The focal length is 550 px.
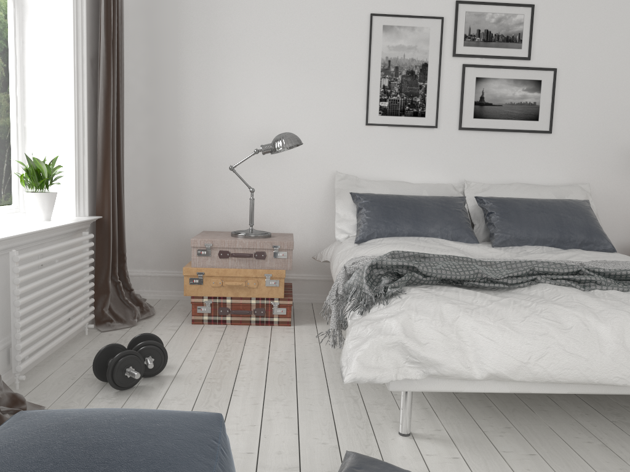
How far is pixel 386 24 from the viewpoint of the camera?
403 cm

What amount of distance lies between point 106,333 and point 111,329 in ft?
0.20

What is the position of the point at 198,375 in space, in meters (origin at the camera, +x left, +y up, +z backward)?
(0.56, -0.67, -2.62)

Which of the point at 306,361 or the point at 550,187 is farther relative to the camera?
the point at 550,187

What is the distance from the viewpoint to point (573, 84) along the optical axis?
13.6 feet

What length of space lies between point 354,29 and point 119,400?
3.03 metres

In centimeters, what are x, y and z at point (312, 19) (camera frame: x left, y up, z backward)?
(2, 159, -401)

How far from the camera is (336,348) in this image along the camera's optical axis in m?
3.09

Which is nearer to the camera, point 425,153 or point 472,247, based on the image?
point 472,247

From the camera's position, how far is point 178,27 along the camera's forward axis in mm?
3964

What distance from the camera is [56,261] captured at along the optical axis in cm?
272

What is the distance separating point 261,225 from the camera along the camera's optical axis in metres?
4.15

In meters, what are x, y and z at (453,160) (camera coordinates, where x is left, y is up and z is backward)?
(-1.06, 0.58, -4.17)

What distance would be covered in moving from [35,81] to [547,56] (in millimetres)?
3537

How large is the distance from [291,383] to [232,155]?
6.79 ft

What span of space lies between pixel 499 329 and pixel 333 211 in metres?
2.36

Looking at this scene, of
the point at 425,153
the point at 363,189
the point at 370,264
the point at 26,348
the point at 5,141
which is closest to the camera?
the point at 370,264

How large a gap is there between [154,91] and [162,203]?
82 centimetres

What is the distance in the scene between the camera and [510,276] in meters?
2.36

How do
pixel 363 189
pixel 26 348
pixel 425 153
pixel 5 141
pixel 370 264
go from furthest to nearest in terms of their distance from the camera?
pixel 425 153
pixel 363 189
pixel 5 141
pixel 26 348
pixel 370 264

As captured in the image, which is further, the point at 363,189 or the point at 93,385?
the point at 363,189

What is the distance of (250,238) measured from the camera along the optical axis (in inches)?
139

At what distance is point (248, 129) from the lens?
4.07 m
